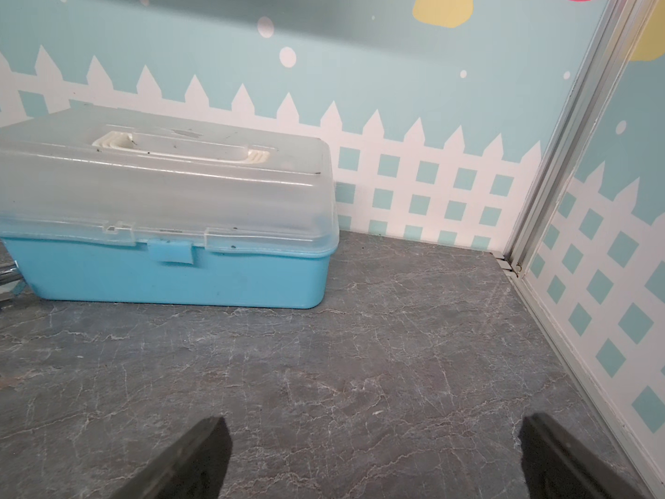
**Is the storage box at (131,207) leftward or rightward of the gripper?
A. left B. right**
A

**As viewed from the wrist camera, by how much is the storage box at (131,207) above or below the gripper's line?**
1.4 centimeters up

